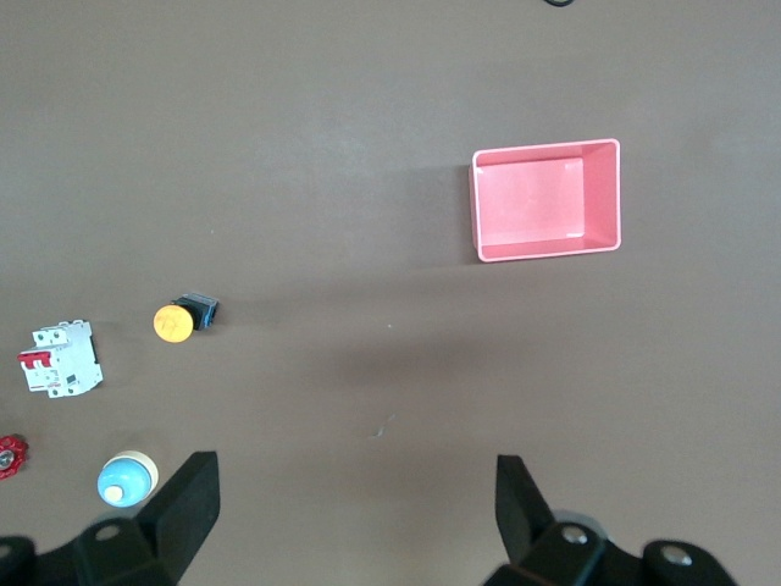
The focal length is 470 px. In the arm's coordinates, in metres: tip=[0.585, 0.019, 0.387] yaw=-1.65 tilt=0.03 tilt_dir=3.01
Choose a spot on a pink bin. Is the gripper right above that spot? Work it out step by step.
Pink bin: at (546, 200)
Going straight down, the gripper lands at: (381, 298)
Gap right in the image ≈ 0.187 m
Gap up in the image ≈ 0.109 m
Image right, in the arm's axes = (cos(yaw), sin(yaw)) = (cos(-1.65), sin(-1.65)) = (-0.079, -0.997)
Image up, in the arm's axes = (-sin(yaw), cos(yaw)) = (0.997, -0.079)
Move = gap right × image right + gap up × image up = 0.187 × (-0.079, -0.997) + 0.109 × (0.997, -0.079) = (0.094, -0.195) m
New position = tip + move = (0.585, 0.019) + (0.094, -0.195) = (0.679, -0.176) m
Distance to move = √(0.094² + (-0.195)²) = 0.216 m
Lined up (within 0.02 m)? 0.216 ≥ 0.02, so no
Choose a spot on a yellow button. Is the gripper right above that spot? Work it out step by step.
Yellow button: at (175, 326)
Going straight down, the gripper lands at: (381, 298)
Gap right in the image ≈ -0.208 m
Gap up in the image ≈ -0.014 m
Image right, in the arm's axes = (cos(yaw), sin(yaw)) = (cos(-1.65), sin(-1.65)) = (-0.079, -0.997)
Image up, in the arm's axes = (-sin(yaw), cos(yaw)) = (0.997, -0.079)
Move = gap right × image right + gap up × image up = -0.208 × (-0.079, -0.997) + (-0.014) × (0.997, -0.079) = (0.002, 0.208) m
New position = tip + move = (0.585, 0.019) + (0.002, 0.208) = (0.587, 0.227) m
Distance to move = √(0.002² + 0.208²) = 0.208 m
Lined up (within 0.02 m)? 0.208 ≥ 0.02, so no
